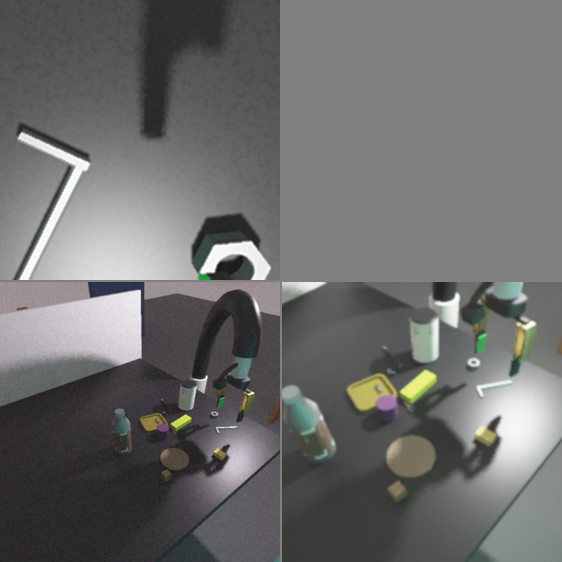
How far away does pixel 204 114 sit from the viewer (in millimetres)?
216

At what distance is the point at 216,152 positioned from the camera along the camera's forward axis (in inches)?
8.64

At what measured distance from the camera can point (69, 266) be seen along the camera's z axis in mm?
219

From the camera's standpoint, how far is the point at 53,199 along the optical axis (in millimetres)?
212

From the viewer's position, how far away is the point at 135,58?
0.681 ft

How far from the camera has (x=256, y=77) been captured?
217 millimetres
